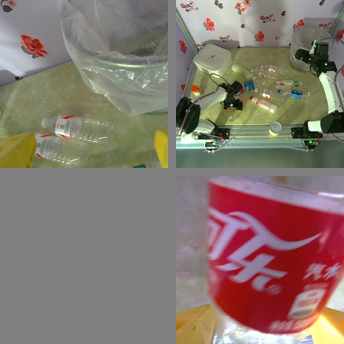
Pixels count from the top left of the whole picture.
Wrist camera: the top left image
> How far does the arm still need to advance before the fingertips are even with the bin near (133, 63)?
5.7cm
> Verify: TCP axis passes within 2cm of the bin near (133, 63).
nope
